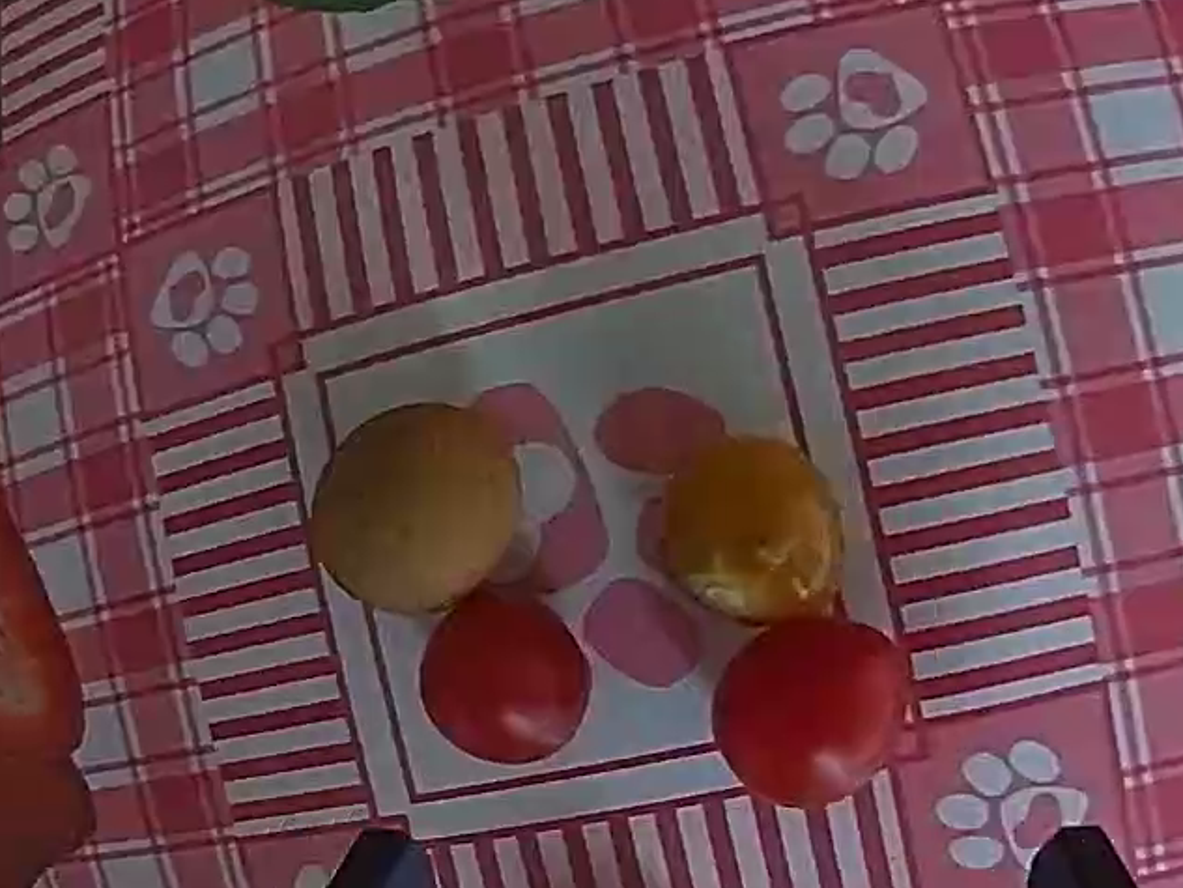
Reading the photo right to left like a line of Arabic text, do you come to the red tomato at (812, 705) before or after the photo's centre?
Before.
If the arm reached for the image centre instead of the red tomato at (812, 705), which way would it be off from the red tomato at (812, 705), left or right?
Left.
